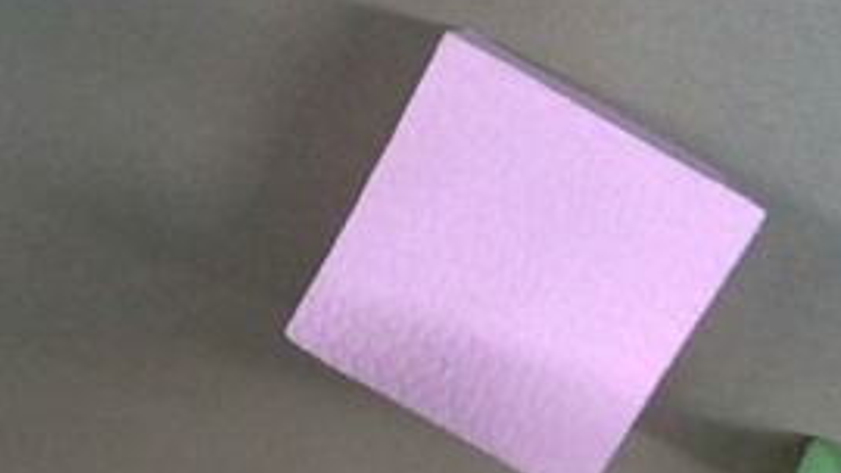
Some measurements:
Query: Ignore everything else; how wide is the pink block at (x=531, y=256) in mm?
Result: About 58 millimetres.
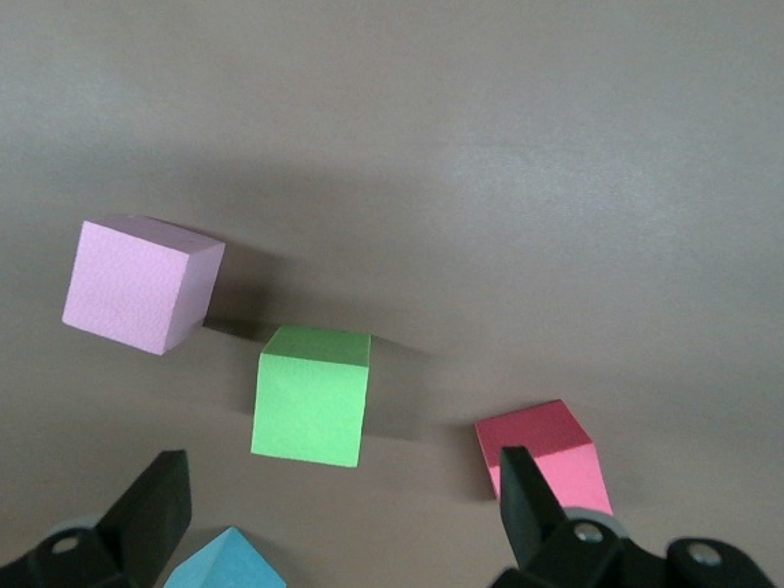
Query: Ignore everything else; how wide is the green block at (x=312, y=382) in mm?
Result: About 60 millimetres.
